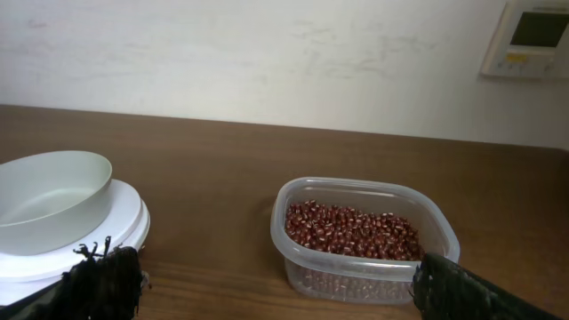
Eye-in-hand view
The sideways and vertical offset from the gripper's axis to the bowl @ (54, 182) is 10 inches left and 3 inches down.
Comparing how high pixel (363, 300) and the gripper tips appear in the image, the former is lower.
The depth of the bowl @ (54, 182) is 12 inches.
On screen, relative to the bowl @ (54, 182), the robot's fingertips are lower.
